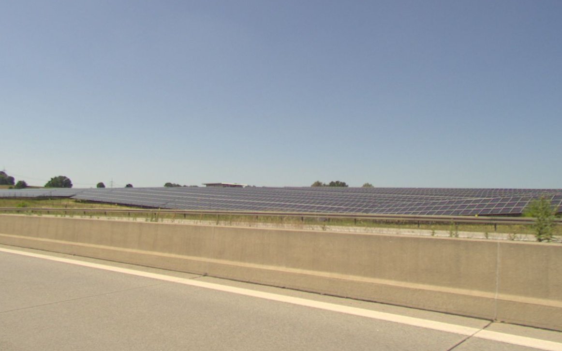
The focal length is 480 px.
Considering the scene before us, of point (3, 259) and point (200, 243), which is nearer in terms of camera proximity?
point (200, 243)

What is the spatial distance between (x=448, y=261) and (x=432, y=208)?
57131 millimetres

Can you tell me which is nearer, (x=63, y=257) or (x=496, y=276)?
(x=496, y=276)

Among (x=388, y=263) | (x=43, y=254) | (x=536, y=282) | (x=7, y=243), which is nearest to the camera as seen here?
(x=536, y=282)

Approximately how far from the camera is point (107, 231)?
11115mm

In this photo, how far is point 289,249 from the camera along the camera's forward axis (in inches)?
300

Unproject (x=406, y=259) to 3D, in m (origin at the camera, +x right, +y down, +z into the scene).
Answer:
(1.65, 1.08, 6.40)

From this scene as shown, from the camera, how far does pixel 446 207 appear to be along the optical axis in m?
59.6

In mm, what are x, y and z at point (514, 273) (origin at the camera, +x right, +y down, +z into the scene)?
(2667, 1098, 5585)

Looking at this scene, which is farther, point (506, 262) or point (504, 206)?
point (504, 206)

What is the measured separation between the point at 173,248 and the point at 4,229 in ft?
27.8

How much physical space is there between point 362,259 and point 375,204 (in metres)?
72.0

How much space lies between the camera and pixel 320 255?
23.7 feet

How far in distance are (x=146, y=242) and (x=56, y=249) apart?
3.85m

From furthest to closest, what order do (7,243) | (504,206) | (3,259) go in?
(504,206) → (7,243) → (3,259)

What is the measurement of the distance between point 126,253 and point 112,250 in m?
0.59

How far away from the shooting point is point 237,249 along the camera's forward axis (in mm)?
8358

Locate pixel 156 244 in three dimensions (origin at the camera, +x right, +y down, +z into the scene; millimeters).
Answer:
(-2560, 1389, 9823)

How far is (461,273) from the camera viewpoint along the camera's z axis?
233 inches

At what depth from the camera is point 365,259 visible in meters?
6.75

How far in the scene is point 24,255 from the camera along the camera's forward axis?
12.2 m

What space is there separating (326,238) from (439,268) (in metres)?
1.75

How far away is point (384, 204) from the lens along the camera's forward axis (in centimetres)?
7633
